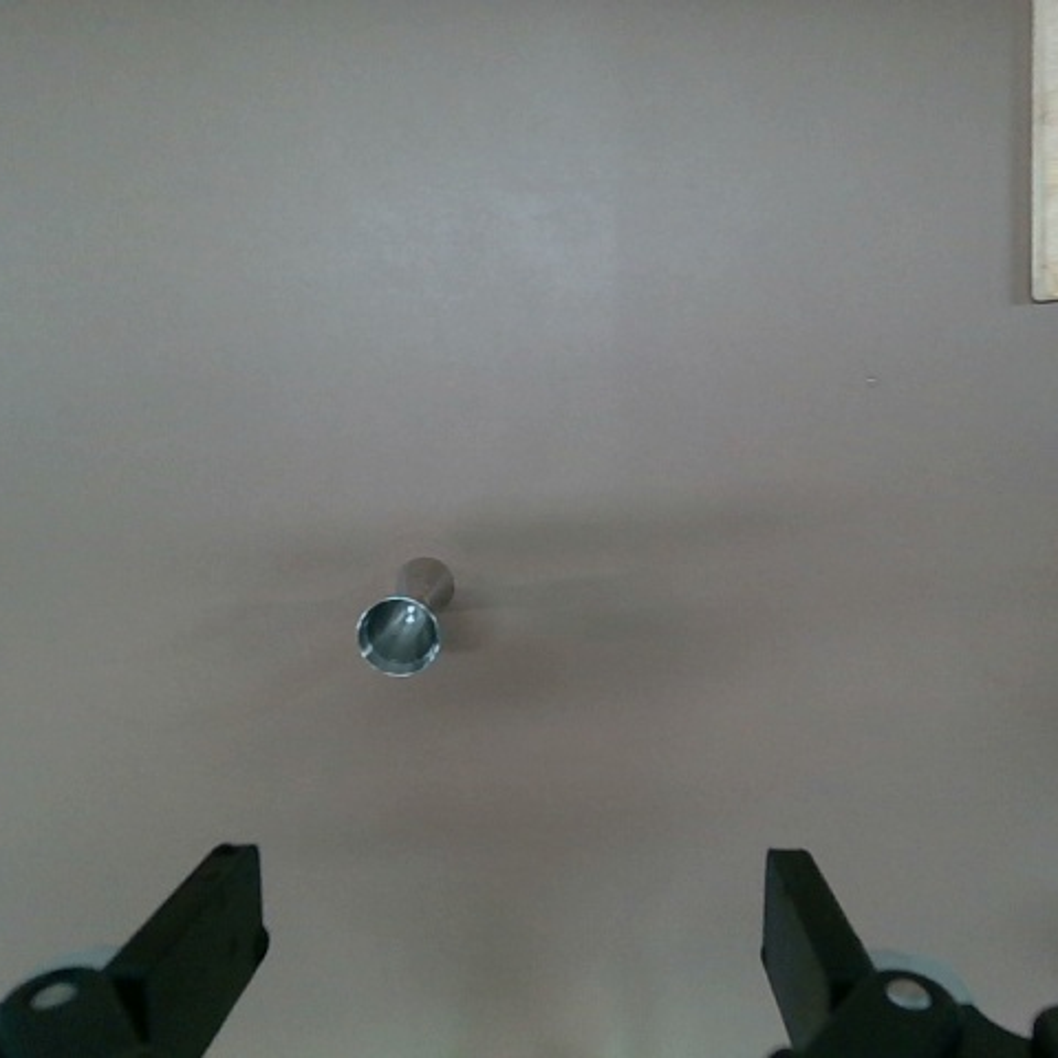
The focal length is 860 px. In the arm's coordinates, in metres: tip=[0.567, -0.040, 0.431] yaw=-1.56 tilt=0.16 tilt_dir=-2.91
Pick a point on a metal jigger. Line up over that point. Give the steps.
Metal jigger: pixel (400, 638)
Where the gripper would land: (534, 477)
Offset right in the picture ≈ -0.081 m
Offset up in the picture ≈ -0.076 m
Picture right, in the arm's axes = (cos(yaw), sin(yaw)) = (cos(-1.56), sin(-1.56)) = (0.011, -1.000)
Picture up, in the arm's axes = (-sin(yaw), cos(yaw)) = (1.000, 0.011)
Move = offset right · picture right + offset up · picture up = -0.081 · (0.011, -1.000) + (-0.076) · (1.000, 0.011) = (-0.077, 0.080) m
Target = tip + move = (0.567, -0.040) + (-0.077, 0.080) = (0.490, 0.040) m
Length of the move = √((-0.077)² + 0.080²) = 0.111 m
Lined up before the move (within 0.02 m)? 0.111 ≥ 0.02, so no
